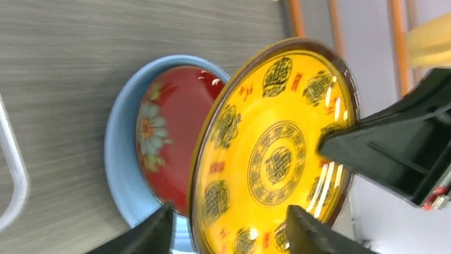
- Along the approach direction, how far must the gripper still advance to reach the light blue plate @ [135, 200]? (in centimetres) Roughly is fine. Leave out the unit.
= 7
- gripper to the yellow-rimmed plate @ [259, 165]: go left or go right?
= right
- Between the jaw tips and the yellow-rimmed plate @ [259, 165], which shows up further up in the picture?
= the yellow-rimmed plate @ [259, 165]
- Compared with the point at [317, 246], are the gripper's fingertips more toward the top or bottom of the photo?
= top
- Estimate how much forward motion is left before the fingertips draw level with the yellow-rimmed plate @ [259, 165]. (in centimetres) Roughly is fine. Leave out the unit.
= 4
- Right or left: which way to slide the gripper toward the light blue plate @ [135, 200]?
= left
